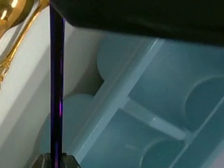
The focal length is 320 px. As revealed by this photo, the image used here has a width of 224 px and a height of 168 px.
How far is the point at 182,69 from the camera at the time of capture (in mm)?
487

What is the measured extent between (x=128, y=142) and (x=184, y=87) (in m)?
0.120

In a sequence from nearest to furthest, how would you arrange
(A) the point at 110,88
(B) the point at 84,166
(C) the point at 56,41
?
(C) the point at 56,41 → (A) the point at 110,88 → (B) the point at 84,166

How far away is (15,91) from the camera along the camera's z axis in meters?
0.331

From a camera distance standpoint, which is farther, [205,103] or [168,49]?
[205,103]

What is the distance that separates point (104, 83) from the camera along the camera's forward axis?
0.308m

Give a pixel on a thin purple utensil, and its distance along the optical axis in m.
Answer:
(56, 44), 0.116 m

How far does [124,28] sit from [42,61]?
0.277 m

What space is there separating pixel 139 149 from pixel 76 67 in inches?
8.46

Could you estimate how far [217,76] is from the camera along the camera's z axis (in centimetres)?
52.0

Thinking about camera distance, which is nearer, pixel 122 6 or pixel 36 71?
pixel 122 6

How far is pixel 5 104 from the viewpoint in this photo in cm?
33.0

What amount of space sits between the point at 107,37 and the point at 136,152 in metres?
0.232

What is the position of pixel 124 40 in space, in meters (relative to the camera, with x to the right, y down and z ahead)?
(0.011, -0.042, 0.330)

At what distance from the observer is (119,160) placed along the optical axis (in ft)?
1.617

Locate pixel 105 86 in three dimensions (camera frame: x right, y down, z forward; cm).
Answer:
(-0.7, 0.2, 30.5)

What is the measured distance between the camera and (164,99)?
48.2 centimetres

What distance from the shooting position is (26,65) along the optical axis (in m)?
0.326
